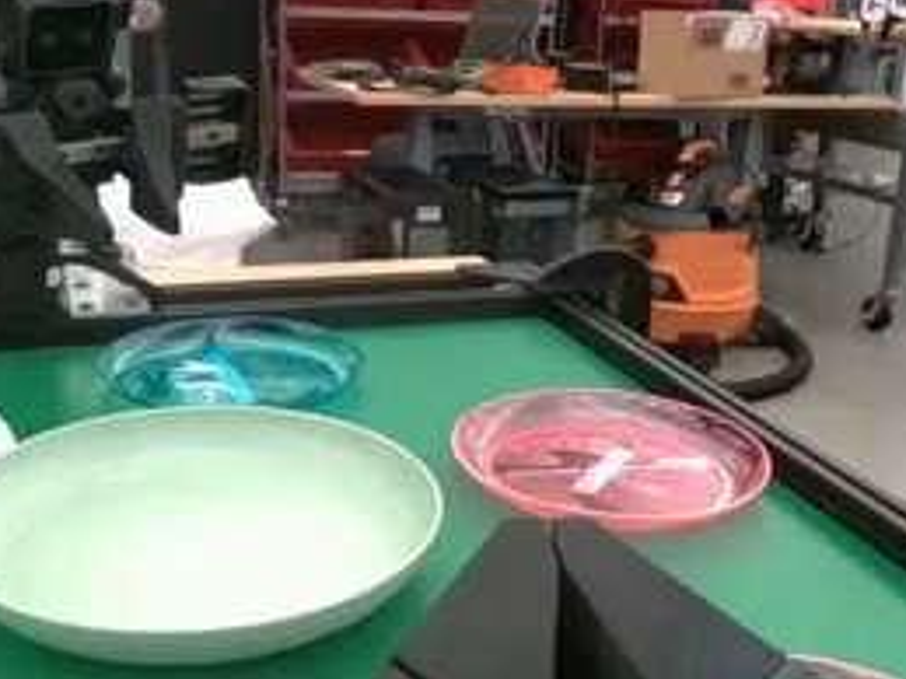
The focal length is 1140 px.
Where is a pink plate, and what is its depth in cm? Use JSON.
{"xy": [624, 460], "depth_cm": 57.2}
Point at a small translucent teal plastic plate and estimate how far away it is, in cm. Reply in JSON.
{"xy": [267, 362], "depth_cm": 65.8}
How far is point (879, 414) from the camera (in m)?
2.972
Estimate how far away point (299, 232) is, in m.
3.533
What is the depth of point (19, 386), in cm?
64.1
